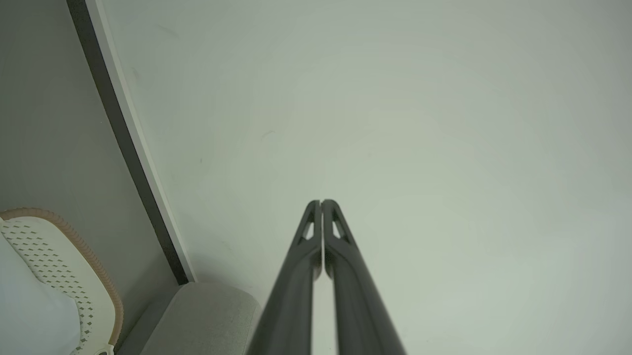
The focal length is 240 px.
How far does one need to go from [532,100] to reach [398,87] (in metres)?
0.29

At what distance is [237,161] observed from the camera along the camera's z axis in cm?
59.9

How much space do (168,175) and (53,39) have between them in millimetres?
341

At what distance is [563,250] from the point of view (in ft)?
2.27

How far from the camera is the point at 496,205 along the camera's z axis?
635 millimetres

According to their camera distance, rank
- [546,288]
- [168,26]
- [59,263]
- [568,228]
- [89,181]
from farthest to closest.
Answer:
1. [546,288]
2. [568,228]
3. [89,181]
4. [168,26]
5. [59,263]

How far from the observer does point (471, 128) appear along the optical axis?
1.759ft

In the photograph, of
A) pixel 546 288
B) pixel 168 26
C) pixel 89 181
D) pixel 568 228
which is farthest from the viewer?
pixel 546 288

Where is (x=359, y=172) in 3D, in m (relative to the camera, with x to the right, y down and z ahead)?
(0.108, -0.040, 0.605)

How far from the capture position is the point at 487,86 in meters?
0.49

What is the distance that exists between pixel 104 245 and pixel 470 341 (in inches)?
52.24

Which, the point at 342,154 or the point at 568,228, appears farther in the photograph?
the point at 568,228

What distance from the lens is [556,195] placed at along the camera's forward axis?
1.979 feet

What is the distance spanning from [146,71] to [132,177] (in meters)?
0.28

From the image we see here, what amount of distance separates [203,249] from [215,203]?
0.638 feet

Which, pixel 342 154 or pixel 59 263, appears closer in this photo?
pixel 59 263

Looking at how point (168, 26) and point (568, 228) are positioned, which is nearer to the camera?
point (168, 26)

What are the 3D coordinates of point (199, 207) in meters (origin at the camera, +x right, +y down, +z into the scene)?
(-0.330, 0.055, 0.677)

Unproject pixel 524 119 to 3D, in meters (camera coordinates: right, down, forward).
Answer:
(0.462, -0.154, 0.518)

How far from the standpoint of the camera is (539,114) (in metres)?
0.51

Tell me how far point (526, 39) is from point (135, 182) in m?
0.94

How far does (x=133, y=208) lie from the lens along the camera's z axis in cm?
63.2

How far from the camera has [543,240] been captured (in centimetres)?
67.9
